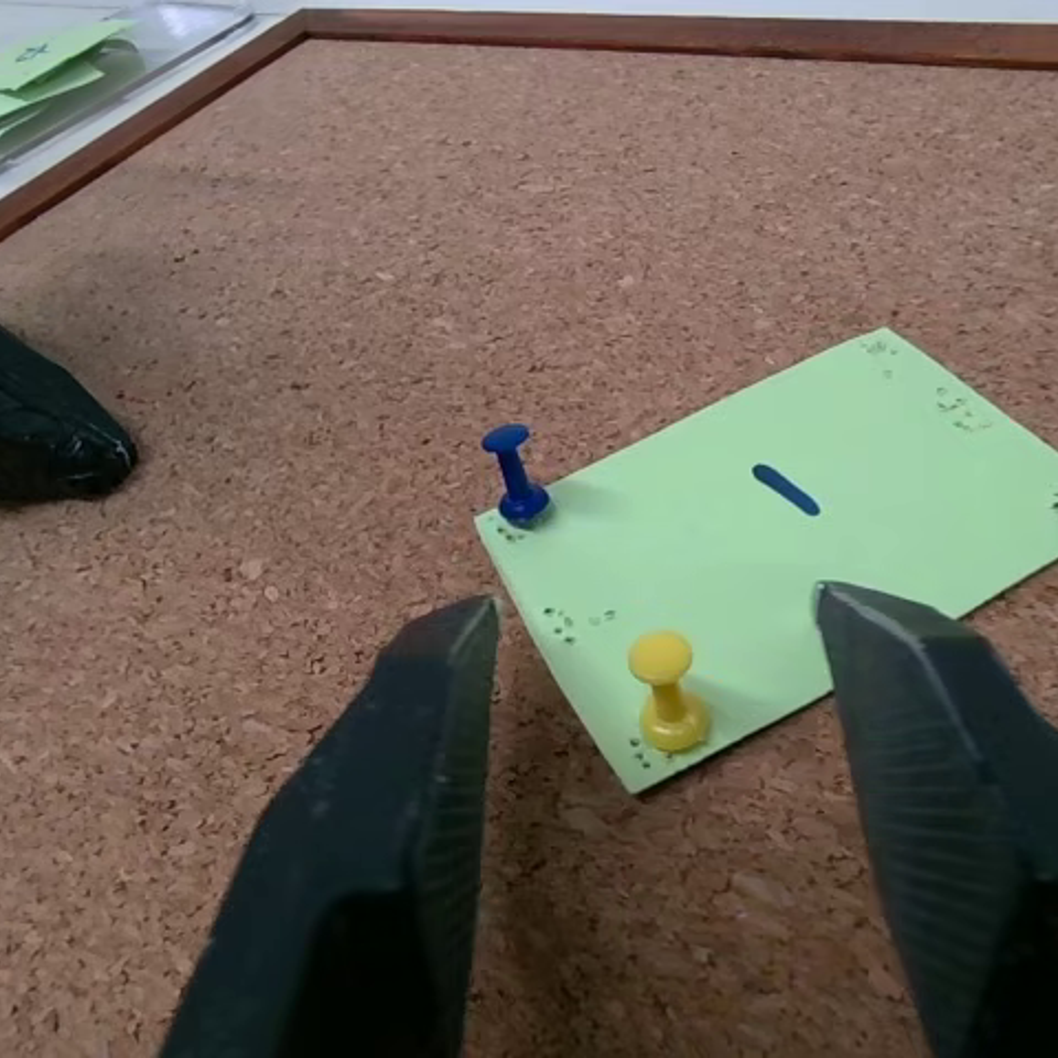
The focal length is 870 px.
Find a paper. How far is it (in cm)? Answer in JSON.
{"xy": [942, 501], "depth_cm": 11.7}
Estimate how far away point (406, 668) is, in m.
0.091
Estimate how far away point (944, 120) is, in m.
0.182
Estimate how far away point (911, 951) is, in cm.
7.9
